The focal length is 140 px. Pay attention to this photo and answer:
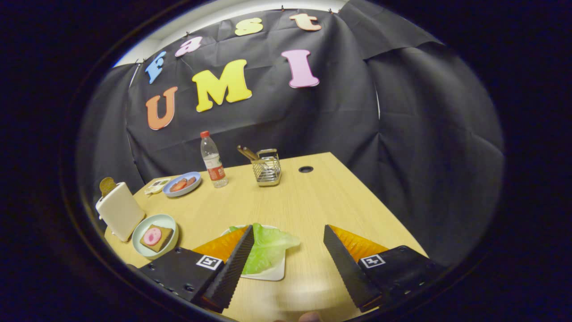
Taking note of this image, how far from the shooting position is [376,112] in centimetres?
67.9

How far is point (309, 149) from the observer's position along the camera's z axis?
83.9 centimetres

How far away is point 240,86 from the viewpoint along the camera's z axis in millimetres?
668

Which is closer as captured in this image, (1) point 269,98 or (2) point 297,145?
(1) point 269,98

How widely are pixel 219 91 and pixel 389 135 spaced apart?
1.01 meters

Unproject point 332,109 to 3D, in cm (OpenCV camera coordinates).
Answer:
(23.8, -35.2, 74.0)

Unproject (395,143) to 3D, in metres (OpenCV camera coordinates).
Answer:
(0.556, -0.125, 0.606)

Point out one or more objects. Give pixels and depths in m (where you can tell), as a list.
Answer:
- table (312, 197): 0.366 m
- blue plate (181, 184): 0.502 m
- bread (156, 237)
- toaster (120, 209)
- bottle (213, 161): 0.464 m
- wire basket (267, 169)

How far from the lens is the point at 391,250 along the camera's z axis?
62mm

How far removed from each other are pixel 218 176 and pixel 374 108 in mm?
893

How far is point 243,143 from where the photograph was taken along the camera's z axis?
789 millimetres

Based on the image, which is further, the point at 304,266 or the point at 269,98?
the point at 269,98

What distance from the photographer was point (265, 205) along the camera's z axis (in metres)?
0.36

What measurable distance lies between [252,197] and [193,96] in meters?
0.81

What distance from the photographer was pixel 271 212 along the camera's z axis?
328 millimetres

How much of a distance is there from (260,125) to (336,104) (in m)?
0.45

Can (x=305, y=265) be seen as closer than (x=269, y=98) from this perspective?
Yes

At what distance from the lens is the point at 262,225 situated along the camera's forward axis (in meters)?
0.26
